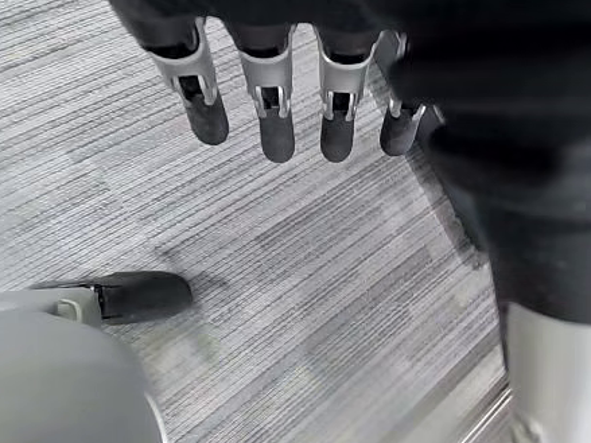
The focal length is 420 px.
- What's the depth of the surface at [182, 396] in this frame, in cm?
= 56.7
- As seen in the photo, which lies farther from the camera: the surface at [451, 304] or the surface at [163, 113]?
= surface at [451, 304]
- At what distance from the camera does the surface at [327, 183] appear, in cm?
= 64.6
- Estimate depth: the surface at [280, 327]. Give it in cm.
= 60.8
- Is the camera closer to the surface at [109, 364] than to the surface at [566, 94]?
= no
